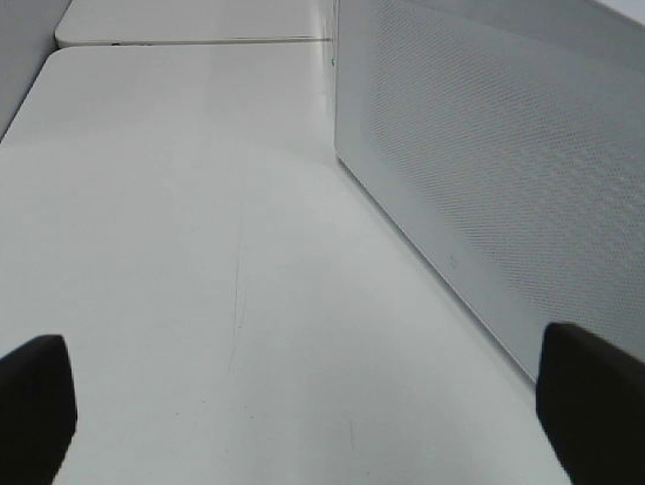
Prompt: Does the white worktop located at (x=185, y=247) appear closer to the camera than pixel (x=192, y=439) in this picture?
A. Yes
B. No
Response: B. No

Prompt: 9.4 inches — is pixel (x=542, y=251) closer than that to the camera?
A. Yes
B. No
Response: B. No

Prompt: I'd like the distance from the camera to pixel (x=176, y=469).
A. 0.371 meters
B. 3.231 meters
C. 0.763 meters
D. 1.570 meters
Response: A. 0.371 meters

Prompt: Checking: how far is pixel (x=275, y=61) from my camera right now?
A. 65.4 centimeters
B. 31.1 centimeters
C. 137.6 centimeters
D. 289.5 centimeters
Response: A. 65.4 centimeters

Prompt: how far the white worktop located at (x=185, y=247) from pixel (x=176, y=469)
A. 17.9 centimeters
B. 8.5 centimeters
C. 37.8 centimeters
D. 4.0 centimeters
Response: A. 17.9 centimeters

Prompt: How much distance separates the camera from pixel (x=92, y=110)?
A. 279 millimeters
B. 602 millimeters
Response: B. 602 millimeters

